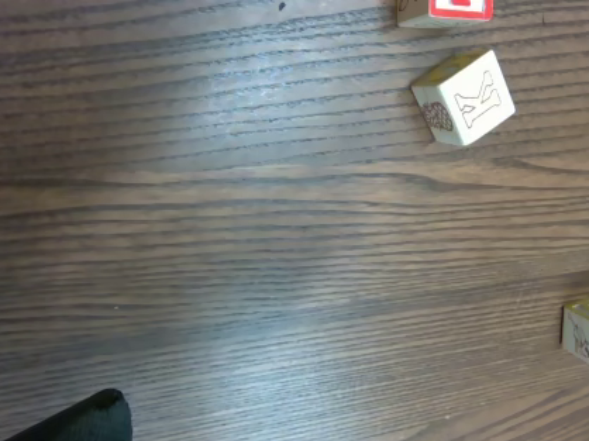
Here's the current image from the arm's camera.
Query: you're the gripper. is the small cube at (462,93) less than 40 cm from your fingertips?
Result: Yes
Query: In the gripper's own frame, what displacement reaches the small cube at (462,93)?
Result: 4.3 cm to the right, 4.8 cm up, 13.4 cm forward
